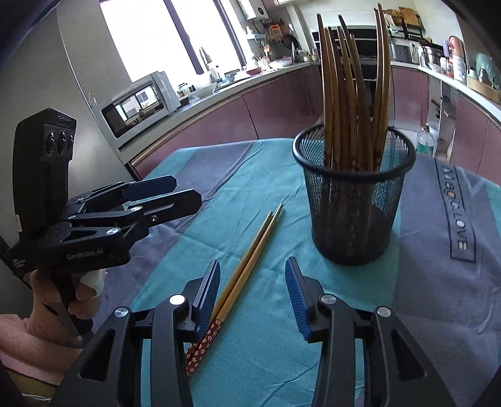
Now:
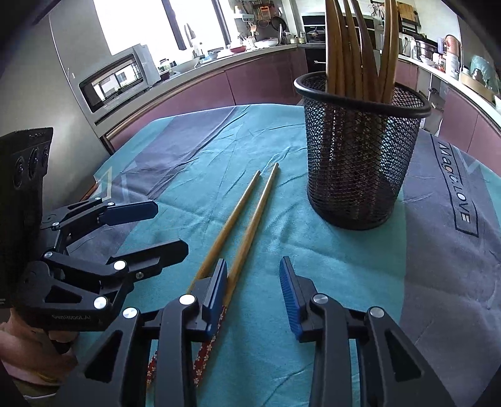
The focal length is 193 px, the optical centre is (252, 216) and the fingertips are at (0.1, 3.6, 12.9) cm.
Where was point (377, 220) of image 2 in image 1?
[370, 256]
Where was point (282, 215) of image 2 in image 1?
[289, 253]
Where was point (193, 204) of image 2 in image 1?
[215, 240]
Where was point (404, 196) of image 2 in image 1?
[400, 230]
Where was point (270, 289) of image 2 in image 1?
[275, 314]
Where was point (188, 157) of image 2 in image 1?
[210, 193]
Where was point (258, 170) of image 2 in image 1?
[271, 210]
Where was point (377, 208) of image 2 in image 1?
[368, 247]
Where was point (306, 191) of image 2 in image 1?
[310, 231]
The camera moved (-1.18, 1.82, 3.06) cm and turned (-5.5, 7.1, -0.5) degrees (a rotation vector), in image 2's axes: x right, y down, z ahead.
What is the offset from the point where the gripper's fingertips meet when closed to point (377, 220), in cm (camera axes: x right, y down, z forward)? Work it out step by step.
Match in image 1: (370, 256)
Lens distortion: large, but it has little effect on this depth
Without the rotation = (370, 256) rotated by (5.5, -7.1, 0.5) degrees = (338, 236)
Parallax in x = 338 − 377 = -39 px
Pixels from centre = 338 − 252 = 86 px
Depth = (focal length × move right − pixels from centre × move ahead) ÷ parallax = (193 × (-1.18) − 86 × 3.06) ÷ (-39) = (-227.74 − 263.16) ÷ (-39) = -490.9 ÷ (-39) = 12.6 cm
Right of the camera ≈ 9.6 cm
Down from the camera ≈ 0.3 cm
Offset = (right, down, depth) − fingertips = (9.6, 0.3, 12.6) − (0.1, 3.6, 12.9) = (9.5, -3.3, -0.3) cm
Is that point where the fingertips would close? no
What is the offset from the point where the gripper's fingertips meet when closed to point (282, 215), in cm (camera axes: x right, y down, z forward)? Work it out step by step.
Match in image 1: (289, 253)
Lens distortion: small
Without the rotation = (289, 253) rotated by (5.5, -7.1, 0.5) degrees = (264, 234)
Parallax in y = 234 − 215 = 19 px
Pixels from centre = 234 − 216 = 18 px
Depth = (focal length × move down − pixels from centre × move ahead) ÷ parallax = (193 × 1.82 − 18 × 3.06) ÷ 19 = (351.26 − 55.08) ÷ 19 = 296.18 ÷ 19 = 15.6 cm
Right of the camera = (x − centre x) × depth ÷ focal length = (282 − 252) × 15.6 ÷ 193 = 2.4 cm
Down from the camera = (y − centre y) × depth ÷ focal length = (215 − 216) × 15.6 ÷ 193 = -0.1 cm
Offset = (right, down, depth) − fingertips = (2.4, -0.1, 15.6) − (0.1, 3.6, 12.9) = (2.3, -3.7, 2.7) cm
Is that point where the fingertips would close? no
